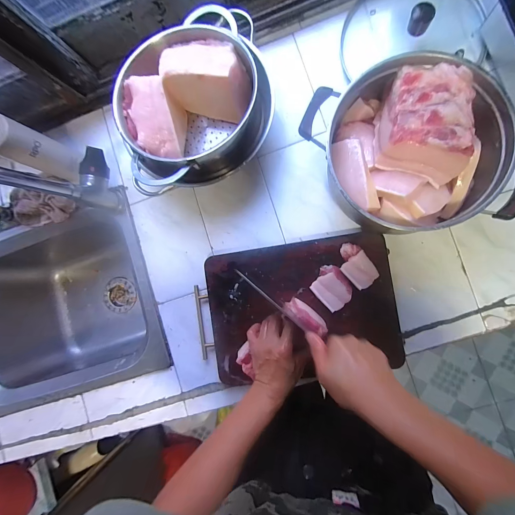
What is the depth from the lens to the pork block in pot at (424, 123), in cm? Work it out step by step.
Edge pixels: (441, 62), (440, 185)
Real size across the line of sight ≈ 17.8 cm
Size in pixels = sqrt((441 - 440)^2 + (185 - 62)^2) = 123 px
Focal length ≈ 260 px
Depth = focal length * real size / size in pixels = 260 * 17.8 / 123 = 37.6 cm
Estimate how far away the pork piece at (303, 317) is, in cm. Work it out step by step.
Edge pixels: (289, 300), (325, 336)
Real size across the line of sight ≈ 8.8 cm
Size in pixels = sqrt((325 - 289)^2 + (336 - 300)^2) = 51 px
Depth = focal length * real size / size in pixels = 260 * 8.8 / 51 = 44.9 cm
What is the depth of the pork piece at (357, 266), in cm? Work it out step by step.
Edge pixels: (341, 246), (372, 283)
Real size across the line of sight ≈ 8.7 cm
Size in pixels = sqrt((372 - 341)^2 + (283 - 246)^2) = 48 px
Depth = focal length * real size / size in pixels = 260 * 8.7 / 48 = 47.1 cm
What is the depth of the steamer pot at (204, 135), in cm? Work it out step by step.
Edge pixels: (170, 28), (216, 182)
Real size across the line of sight ≈ 30.0 cm
Size in pixels = sqrt((216 - 170)^2 + (182 - 28)^2) = 161 px
Depth = focal length * real size / size in pixels = 260 * 30.0 / 161 = 48.4 cm
